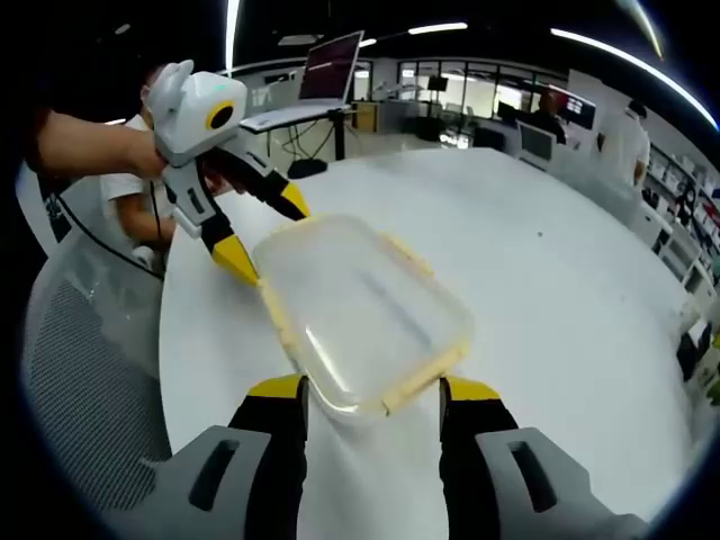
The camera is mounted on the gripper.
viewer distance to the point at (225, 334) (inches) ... 8.1
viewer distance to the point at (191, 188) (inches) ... 5.7
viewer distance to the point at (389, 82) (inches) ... 162.6
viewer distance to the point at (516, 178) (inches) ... 22.7
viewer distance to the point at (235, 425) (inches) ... 2.3
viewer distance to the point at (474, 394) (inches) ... 3.2
